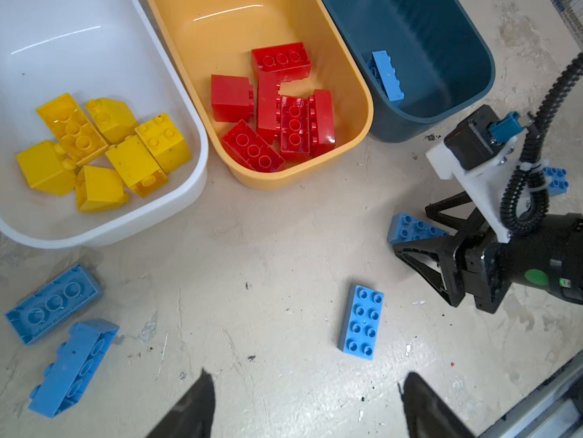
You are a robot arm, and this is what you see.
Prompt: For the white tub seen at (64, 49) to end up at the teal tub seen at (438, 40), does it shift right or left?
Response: right

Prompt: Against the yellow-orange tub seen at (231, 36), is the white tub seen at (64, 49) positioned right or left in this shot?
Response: left

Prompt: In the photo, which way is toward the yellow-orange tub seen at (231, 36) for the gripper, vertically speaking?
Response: up

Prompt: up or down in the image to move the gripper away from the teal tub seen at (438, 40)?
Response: down

